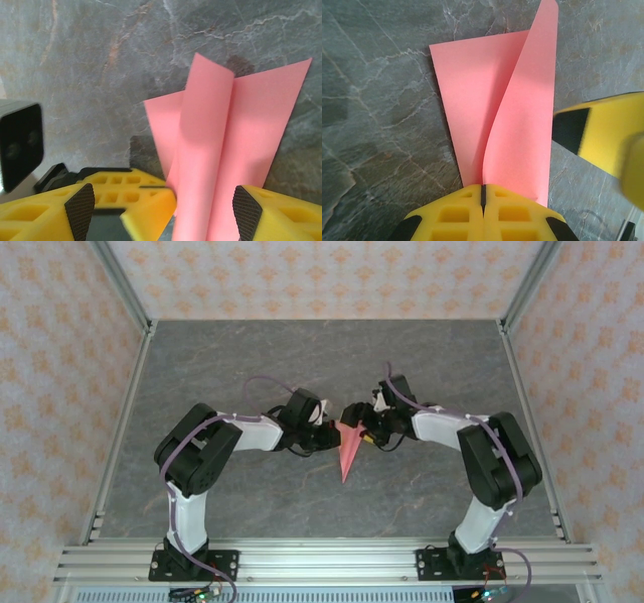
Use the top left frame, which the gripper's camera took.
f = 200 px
distance, fingertips to the paper located at (226, 141) (m) ... 0.040
